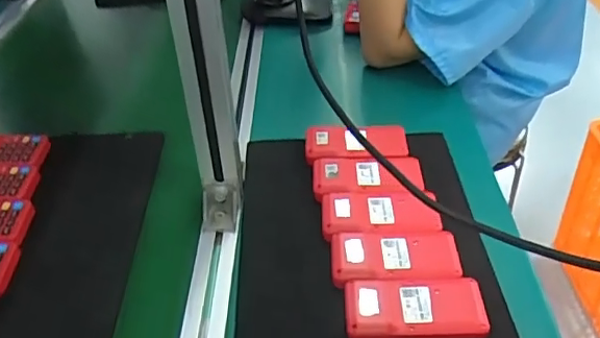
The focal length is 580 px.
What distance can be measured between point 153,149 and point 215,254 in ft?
0.55

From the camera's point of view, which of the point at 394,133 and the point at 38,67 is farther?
the point at 38,67

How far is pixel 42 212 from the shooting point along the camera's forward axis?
0.64m

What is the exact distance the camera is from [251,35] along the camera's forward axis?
104.4 centimetres

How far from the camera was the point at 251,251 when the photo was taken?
0.61 m

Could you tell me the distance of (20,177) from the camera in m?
0.67

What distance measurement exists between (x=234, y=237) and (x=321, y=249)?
94mm

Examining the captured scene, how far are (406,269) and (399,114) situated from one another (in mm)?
401

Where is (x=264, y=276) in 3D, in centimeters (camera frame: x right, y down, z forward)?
(-3.5, 10.8, 58.2)

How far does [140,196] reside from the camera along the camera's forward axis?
633 millimetres

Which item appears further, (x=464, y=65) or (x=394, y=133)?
(x=464, y=65)

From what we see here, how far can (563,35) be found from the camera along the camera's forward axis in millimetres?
871

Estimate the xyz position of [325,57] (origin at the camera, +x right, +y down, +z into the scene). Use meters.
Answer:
(0.044, -0.187, 0.985)

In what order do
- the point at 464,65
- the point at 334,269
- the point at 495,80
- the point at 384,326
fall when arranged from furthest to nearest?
the point at 495,80, the point at 464,65, the point at 334,269, the point at 384,326

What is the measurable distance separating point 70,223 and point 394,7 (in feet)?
2.48

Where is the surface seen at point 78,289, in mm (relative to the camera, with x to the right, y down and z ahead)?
(-208, 114, 560)

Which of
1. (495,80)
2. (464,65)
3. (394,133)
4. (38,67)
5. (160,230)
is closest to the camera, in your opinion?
(160,230)

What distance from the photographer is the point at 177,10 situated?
536mm

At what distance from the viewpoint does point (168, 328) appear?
544 millimetres

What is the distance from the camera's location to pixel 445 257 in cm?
54.9

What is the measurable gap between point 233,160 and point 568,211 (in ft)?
3.49

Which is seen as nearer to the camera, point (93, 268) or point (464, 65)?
point (93, 268)

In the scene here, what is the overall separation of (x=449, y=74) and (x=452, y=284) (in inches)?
15.63
